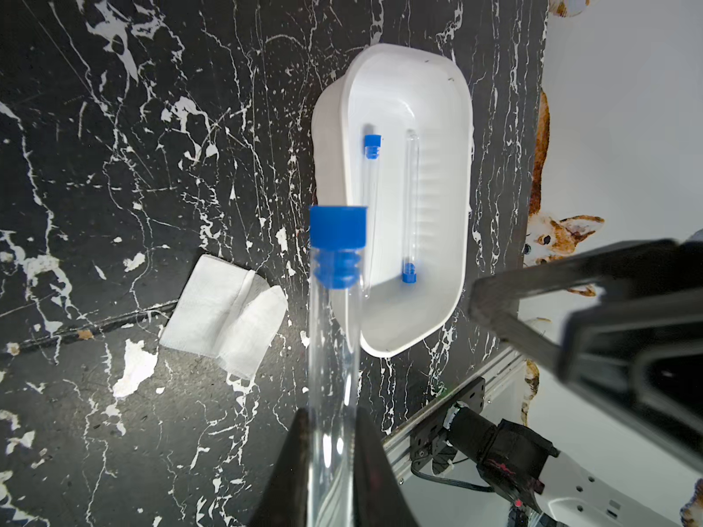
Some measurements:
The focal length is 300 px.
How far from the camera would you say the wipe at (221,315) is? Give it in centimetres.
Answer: around 23.2 centimetres
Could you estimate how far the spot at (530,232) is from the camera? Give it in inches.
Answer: around 25.9 inches
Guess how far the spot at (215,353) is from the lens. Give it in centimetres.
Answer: around 23.7 centimetres
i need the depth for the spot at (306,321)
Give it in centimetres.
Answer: around 29.6 centimetres
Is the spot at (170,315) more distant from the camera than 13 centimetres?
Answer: yes
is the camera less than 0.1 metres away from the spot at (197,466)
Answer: no
